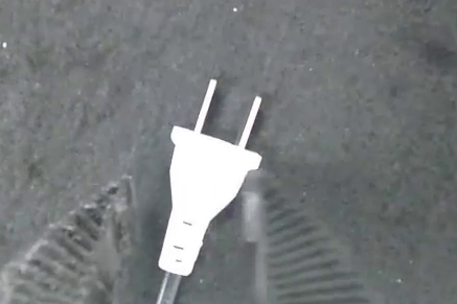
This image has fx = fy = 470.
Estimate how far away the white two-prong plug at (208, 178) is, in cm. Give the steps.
Actual span: about 2.0 cm
Edges: (169, 174), (242, 182)
Span in the image = sqrt((242 - 169)^2 + (182 - 174)^2) = 73 px
Distance from the camera = focal length * actual span / span in the image = 470 * 2.0 / 73 = 12.9 cm
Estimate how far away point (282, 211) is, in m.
0.111
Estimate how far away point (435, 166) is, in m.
0.140
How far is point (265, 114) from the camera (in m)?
0.136
